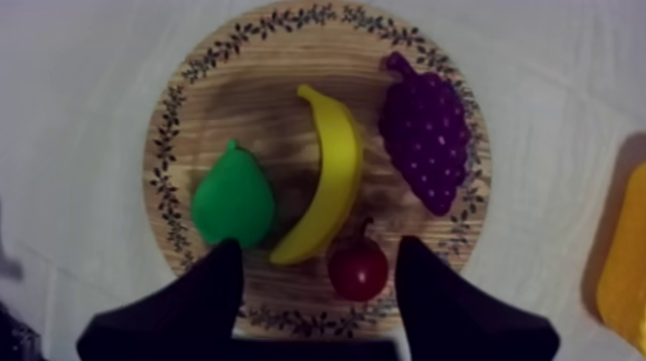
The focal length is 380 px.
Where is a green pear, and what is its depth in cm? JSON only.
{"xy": [233, 200], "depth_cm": 27.0}
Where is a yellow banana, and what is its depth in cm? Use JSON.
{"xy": [332, 187], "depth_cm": 28.1}
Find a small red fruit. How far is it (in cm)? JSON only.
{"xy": [359, 270], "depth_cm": 27.3}
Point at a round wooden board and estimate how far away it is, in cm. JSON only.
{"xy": [260, 105], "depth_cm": 31.4}
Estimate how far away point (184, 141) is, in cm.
31.1
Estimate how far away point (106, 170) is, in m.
0.32
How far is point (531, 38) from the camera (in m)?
0.32
